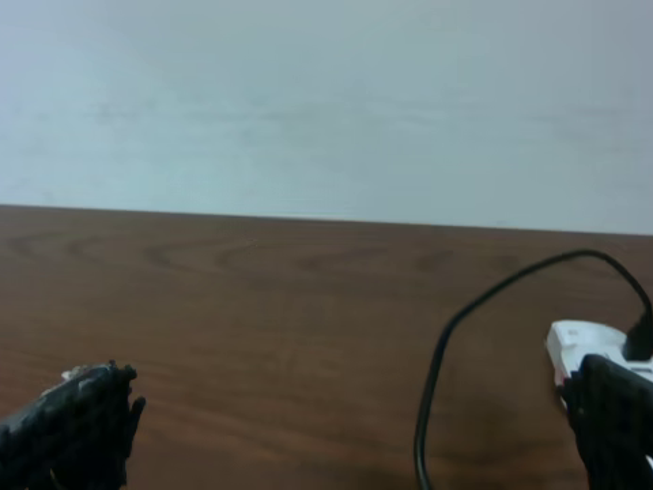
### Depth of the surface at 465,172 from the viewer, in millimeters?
541 mm.

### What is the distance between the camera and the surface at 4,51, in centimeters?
56.5 cm.

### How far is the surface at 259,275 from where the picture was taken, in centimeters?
51.0 cm.

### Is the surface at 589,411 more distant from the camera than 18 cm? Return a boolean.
False

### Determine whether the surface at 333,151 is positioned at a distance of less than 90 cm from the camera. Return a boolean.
True

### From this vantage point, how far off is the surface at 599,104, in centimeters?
47.4 cm.

